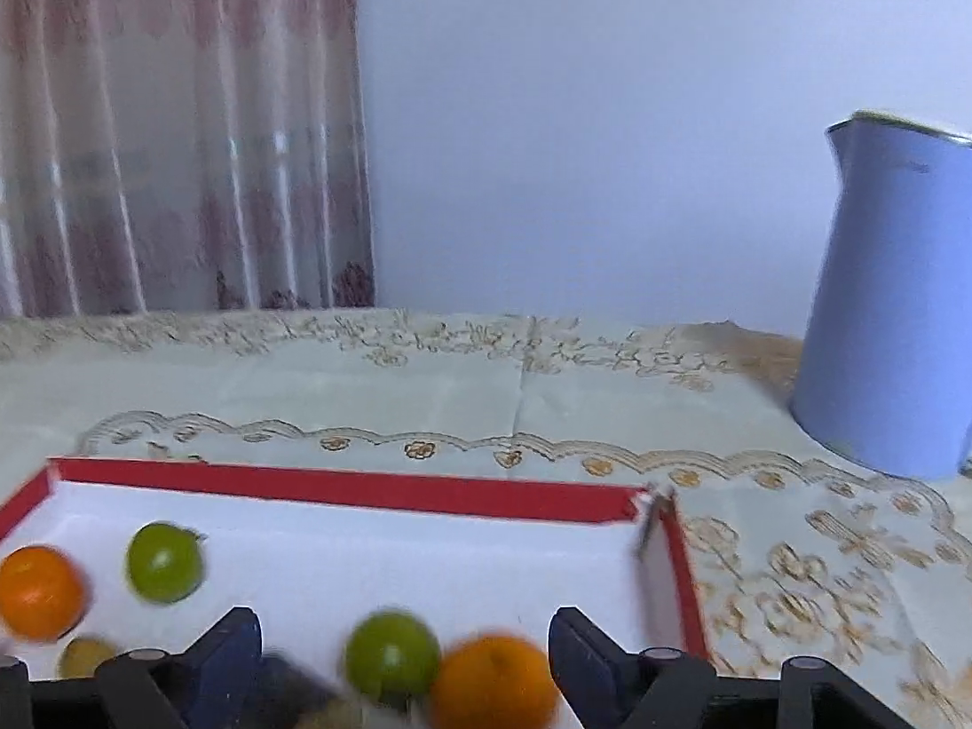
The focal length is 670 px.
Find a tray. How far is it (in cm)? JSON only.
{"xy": [342, 488], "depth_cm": 30.1}
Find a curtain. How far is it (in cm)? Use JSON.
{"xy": [13, 93], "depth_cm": 70.5}
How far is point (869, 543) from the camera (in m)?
0.287
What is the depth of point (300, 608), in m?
0.270
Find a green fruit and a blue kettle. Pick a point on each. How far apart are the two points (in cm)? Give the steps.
Green fruit: pixel (392, 657), depth ≈ 21.6 cm
Blue kettle: pixel (928, 297), depth ≈ 30.0 cm
Offset in the image plane ≈ 35.8 cm
Depth offset = 30.0 - 21.6 = 8.4 cm
Straight-line distance = √(offset in the image plane² + depth offset²) = √(35.8² + 8.4²) = 36.8 cm
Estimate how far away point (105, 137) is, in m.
0.815
